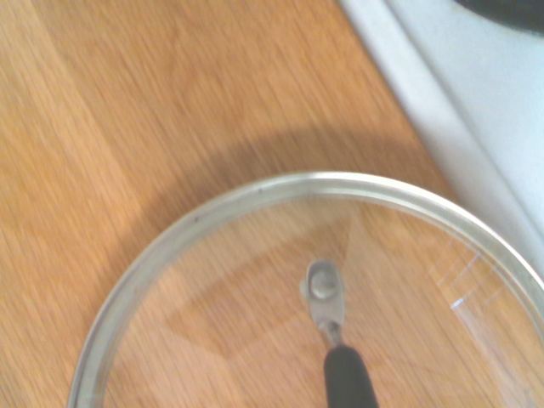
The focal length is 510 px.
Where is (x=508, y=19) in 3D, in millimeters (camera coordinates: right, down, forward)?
(93, -71, 205)

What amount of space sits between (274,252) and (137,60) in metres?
0.089

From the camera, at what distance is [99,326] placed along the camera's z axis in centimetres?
17.7

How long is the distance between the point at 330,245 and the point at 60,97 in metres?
0.114

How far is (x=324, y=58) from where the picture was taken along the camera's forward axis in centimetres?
19.8

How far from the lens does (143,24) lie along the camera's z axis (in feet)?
0.649

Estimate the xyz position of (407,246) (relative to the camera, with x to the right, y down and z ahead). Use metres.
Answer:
(0.049, 0.018, 0.190)

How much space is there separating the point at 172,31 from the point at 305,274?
0.105 m

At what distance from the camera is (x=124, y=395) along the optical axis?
181mm

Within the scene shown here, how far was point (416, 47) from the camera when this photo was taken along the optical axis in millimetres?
202

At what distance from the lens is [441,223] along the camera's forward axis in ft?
0.624

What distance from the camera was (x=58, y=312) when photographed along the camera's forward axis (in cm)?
18.4

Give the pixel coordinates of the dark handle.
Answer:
(348,379)

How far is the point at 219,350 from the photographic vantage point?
0.602ft

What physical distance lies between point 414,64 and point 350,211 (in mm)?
63
